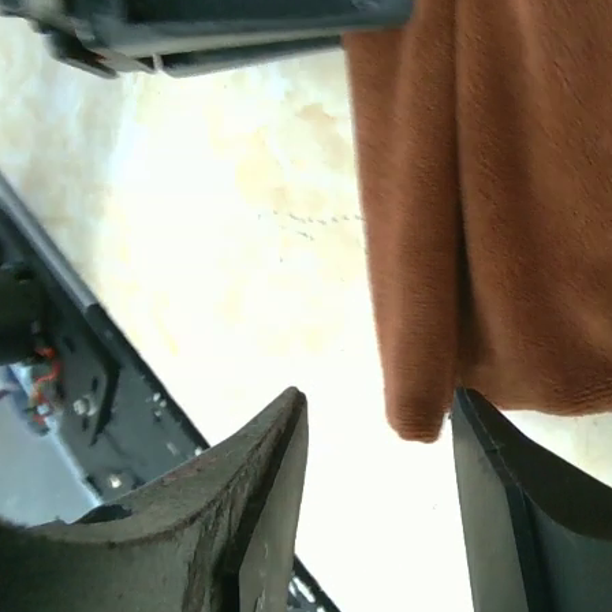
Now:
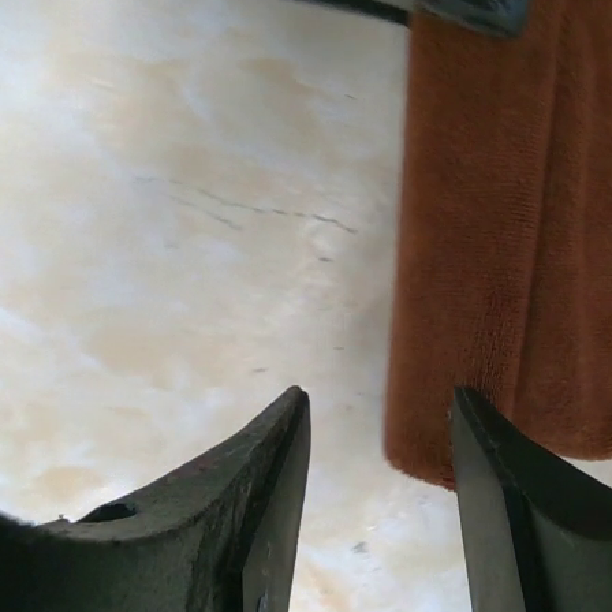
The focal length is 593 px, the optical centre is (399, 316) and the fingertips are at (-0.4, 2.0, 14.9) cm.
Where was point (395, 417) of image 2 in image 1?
[388, 391]
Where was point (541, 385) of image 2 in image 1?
[498, 336]
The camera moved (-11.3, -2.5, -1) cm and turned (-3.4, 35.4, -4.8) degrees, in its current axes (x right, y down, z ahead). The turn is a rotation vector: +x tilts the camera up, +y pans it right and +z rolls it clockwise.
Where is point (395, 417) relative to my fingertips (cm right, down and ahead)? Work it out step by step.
Match in image 1: (388, 391)
Lens distortion: small
Without the rotation = (388, 391) rotated by (3.4, -35.4, 4.8) degrees = (-44, 348)
Parallax in x = -44 - 395 = -439 px
Pixels from centre = -44 - 399 = -443 px
Depth = (focal length * move right - pixels from centre * move ahead) / parallax = (593 * (-11.3) - (-443) * (-1)) / (-439) = (-6700.9 - 443) / (-439) = -7143.9 / (-439) = 16.3 cm
Right of the camera = (x - centre x) * depth / focal length = (395 - 399) * 16.3 / 593 = -0.1 cm
Down from the camera = (y - centre y) * depth / focal length = (417 - 316) * 16.3 / 593 = 2.8 cm
Offset = (right, down, depth) - fingertips = (-0.1, 2.8, 16.3) - (-0.4, 2.0, 14.9) = (0.3, 0.8, 1.4) cm
Between the fingers? maybe
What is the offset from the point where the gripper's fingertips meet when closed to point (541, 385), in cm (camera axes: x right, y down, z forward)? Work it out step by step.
Match in image 1: (498, 336)
Lens distortion: small
Without the rotation = (498, 336) rotated by (3.4, -35.4, 4.8) degrees = (110, 292)
Parallax in x = 110 - 541 = -431 px
Pixels from centre = 110 - 399 = -289 px
Depth = (focal length * move right - pixels from centre * move ahead) / parallax = (593 * (-11.3) - (-289) * (-1)) / (-431) = (-6700.9 - 289) / (-431) = -6989.9 / (-431) = 16.2 cm
Right of the camera = (x - centre x) * depth / focal length = (541 - 399) * 16.2 / 593 = 3.9 cm
Down from the camera = (y - centre y) * depth / focal length = (385 - 316) * 16.2 / 593 = 1.9 cm
Offset = (right, down, depth) - fingertips = (3.9, 1.9, 16.2) - (-0.4, 2.0, 14.9) = (4.3, -0.1, 1.3) cm
Between the fingers? maybe
